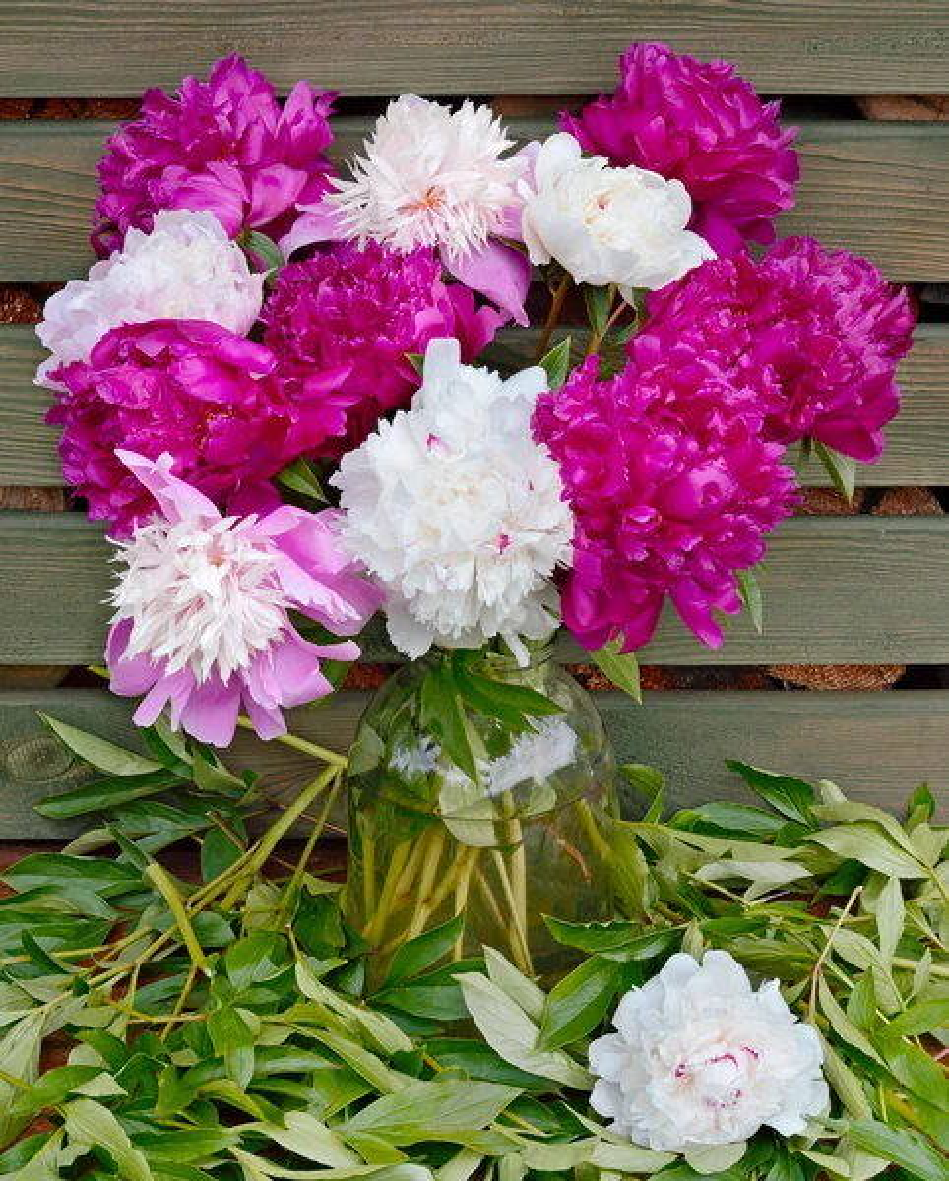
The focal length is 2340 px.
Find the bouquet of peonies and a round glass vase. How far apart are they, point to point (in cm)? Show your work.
Bouquet of peonies: pixel (440, 455), depth ≈ 115.5 cm
Round glass vase: pixel (479, 819), depth ≈ 137.5 cm
Gap across the image ≈ 20.2 cm
Depth gap = 137.5 - 115.5 = 22.0 cm
Total distance = √(gap across the image² + depth gap²) = √(20.2² + 22.0²) = 29.9 cm
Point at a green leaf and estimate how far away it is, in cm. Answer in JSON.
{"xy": [432, 1111], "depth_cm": 131.2}
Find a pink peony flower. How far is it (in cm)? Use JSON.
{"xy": [229, 609], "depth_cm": 117.1}
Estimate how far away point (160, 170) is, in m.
1.329
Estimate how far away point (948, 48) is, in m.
1.542
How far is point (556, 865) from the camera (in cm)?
141.7
